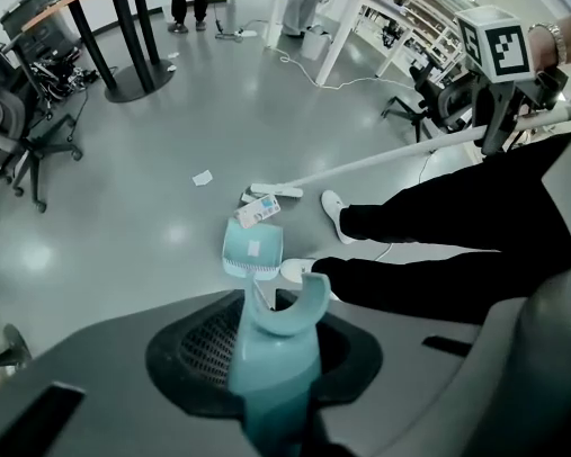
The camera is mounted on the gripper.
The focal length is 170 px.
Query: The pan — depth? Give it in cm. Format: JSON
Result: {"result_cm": 73.4}
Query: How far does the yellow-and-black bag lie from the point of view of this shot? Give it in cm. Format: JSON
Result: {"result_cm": null}
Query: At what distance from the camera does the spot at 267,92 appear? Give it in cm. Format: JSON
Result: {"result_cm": 95.1}
